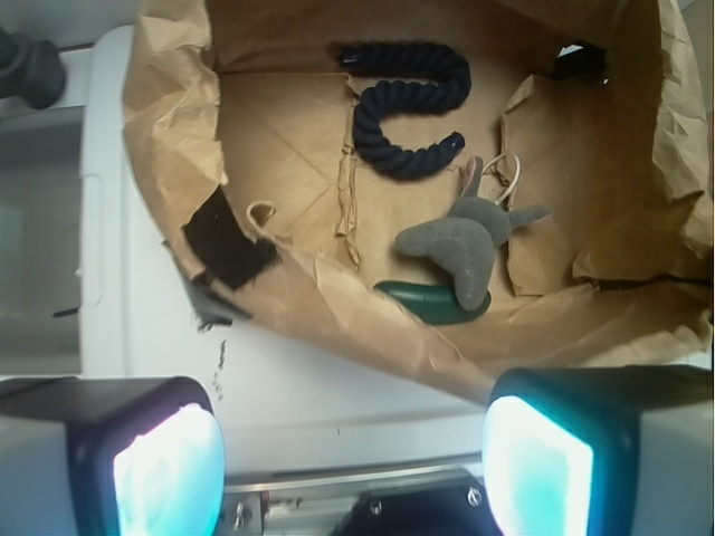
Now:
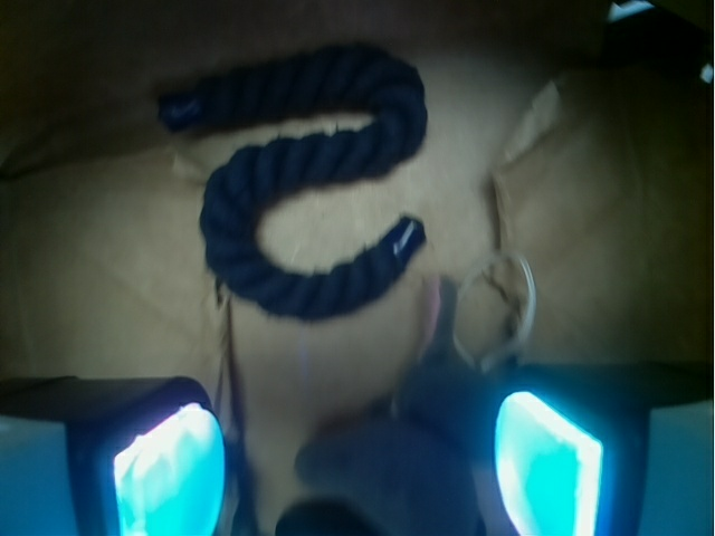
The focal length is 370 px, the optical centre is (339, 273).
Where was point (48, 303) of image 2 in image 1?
[237, 150]
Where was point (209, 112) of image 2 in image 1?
[365, 60]
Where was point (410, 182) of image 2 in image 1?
[456, 119]
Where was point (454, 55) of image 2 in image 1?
[484, 61]
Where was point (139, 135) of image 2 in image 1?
[316, 66]
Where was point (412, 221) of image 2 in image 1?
[459, 135]
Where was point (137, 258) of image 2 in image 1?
[303, 132]
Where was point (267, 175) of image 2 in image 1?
[394, 95]
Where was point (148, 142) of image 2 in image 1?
[320, 71]
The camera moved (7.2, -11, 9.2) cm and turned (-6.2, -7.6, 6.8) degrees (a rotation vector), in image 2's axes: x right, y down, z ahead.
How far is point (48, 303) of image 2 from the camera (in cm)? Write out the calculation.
Match in image 1: (237, 150)
Lens distortion: too large to triangulate
Estimated depth ≈ 14.1 cm
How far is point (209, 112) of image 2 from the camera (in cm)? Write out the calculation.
Match in image 1: (365, 60)
Lens distortion: small
Without the rotation = (365, 60) rotated by (6.2, 7.6, -6.8) degrees = (388, -6)
Disparity in x = 388 - 209 = 179 px
Pixels from centre = 388 - 339 = 49 px
Depth = (focal length × move right - pixels from centre × move ahead) / disparity = (370 × 7.2 - 49 × 9.2) / 179 = (2664 - 450.8) / 179 = 2213.2 / 179 = 12.4 cm
